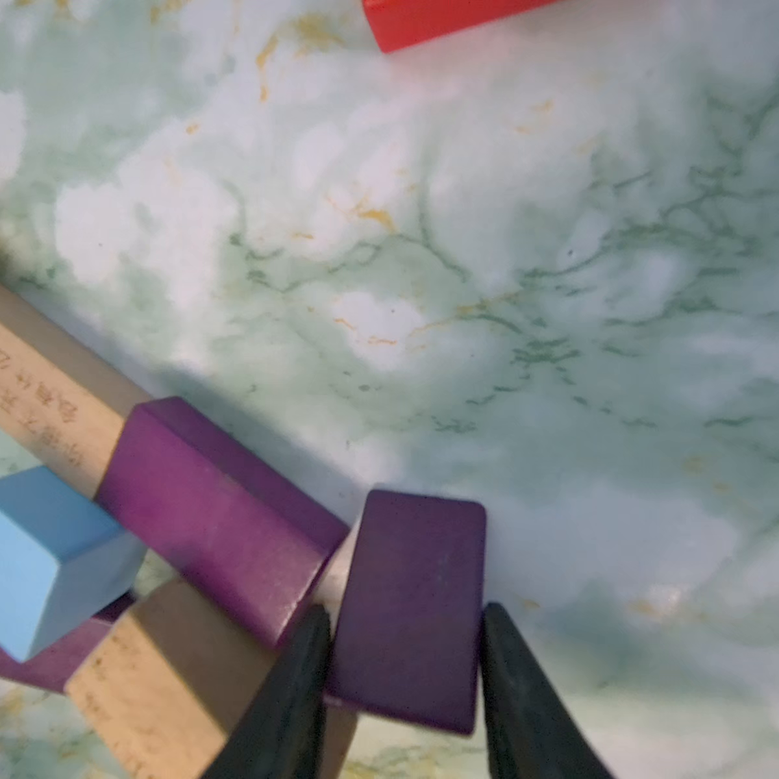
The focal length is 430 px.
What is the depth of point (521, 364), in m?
0.100
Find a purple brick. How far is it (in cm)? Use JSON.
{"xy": [409, 618], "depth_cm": 8.8}
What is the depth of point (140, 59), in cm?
11.5
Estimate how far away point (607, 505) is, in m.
0.099
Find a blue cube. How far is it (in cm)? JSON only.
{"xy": [41, 558], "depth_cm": 9.9}
